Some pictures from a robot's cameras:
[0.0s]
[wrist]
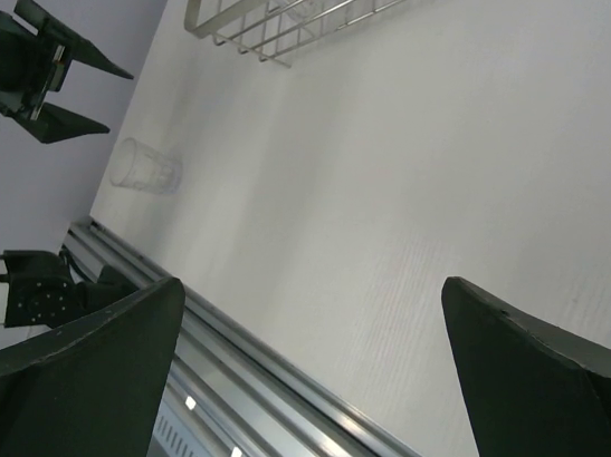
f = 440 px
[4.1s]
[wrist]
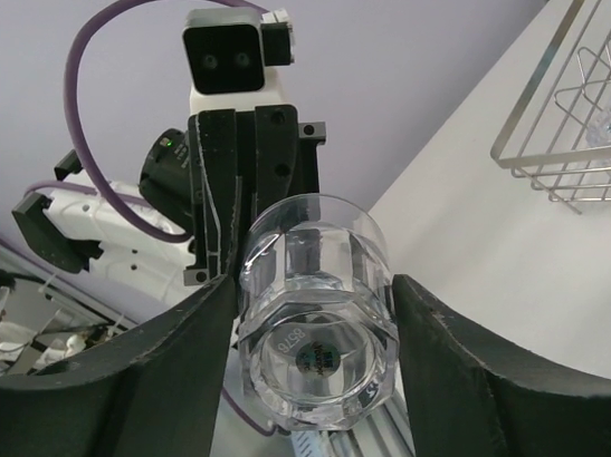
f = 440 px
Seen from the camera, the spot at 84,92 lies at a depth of 727 millimetres.
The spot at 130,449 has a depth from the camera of 69 millimetres.
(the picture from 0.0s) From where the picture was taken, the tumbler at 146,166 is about 558 millimetres away.
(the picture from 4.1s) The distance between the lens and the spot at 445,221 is 620 millimetres.
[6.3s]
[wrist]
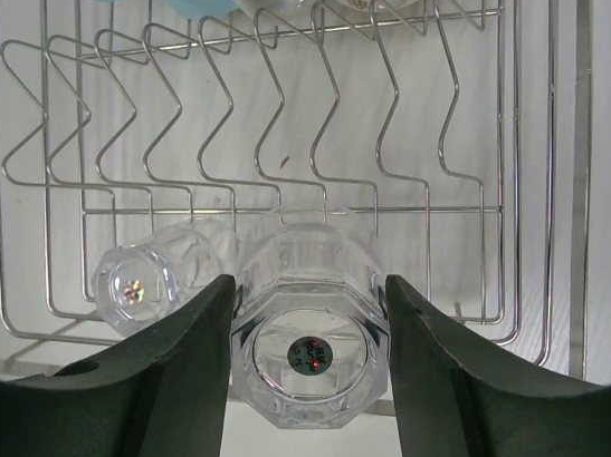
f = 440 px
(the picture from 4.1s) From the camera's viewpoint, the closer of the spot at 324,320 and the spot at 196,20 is the spot at 324,320.
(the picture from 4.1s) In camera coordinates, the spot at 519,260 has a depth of 467 millimetres.
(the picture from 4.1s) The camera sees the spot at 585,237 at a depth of 418 millimetres.
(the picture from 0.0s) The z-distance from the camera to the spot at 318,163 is 418 millimetres.
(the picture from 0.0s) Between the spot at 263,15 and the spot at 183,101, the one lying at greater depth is the spot at 183,101.
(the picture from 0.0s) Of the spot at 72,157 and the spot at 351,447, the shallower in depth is the spot at 351,447.
